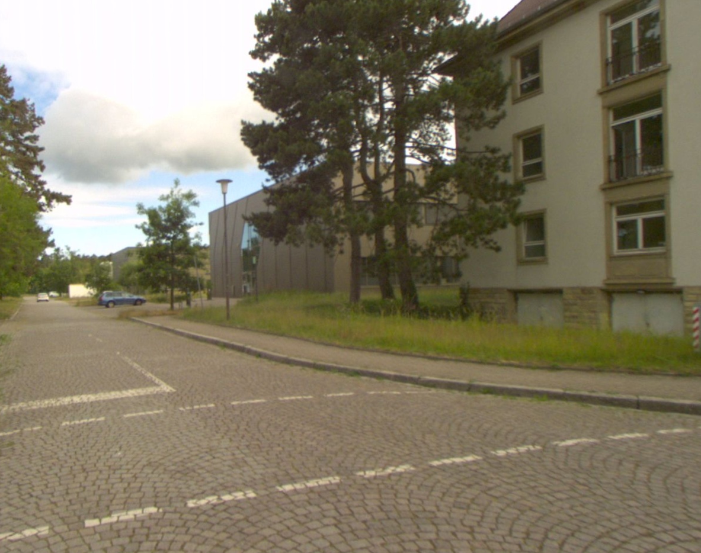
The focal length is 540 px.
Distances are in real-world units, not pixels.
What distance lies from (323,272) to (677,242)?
22792mm

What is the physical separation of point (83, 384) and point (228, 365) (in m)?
3.43

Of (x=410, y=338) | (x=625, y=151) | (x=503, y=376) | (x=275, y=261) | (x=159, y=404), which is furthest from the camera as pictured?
(x=275, y=261)

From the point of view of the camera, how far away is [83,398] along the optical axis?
7586 mm

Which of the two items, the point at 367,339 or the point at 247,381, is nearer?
the point at 247,381

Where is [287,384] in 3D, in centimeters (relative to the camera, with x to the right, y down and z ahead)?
(-119, 187, 926)

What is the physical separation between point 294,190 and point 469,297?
10.1m

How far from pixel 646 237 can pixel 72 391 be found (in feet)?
73.1

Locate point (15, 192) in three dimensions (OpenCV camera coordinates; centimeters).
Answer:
(-2047, -519, 2927)

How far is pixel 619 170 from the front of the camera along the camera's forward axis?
22860mm

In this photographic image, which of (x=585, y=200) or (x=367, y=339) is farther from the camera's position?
(x=585, y=200)

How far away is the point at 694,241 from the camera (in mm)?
20165

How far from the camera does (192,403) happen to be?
734 centimetres

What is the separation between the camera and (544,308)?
82.6 ft

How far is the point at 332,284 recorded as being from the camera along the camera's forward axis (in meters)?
38.8

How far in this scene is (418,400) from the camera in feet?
28.1

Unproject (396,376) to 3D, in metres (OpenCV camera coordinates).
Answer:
(0.66, 1.79, 9.94)

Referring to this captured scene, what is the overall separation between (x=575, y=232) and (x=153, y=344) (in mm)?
16842

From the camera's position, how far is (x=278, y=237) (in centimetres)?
2435

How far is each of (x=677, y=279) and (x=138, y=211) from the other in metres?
24.6

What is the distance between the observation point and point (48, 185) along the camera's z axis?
40.6m

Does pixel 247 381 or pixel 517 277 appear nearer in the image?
pixel 247 381

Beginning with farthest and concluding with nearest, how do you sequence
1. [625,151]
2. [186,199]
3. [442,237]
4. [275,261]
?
[275,261] → [186,199] → [625,151] → [442,237]
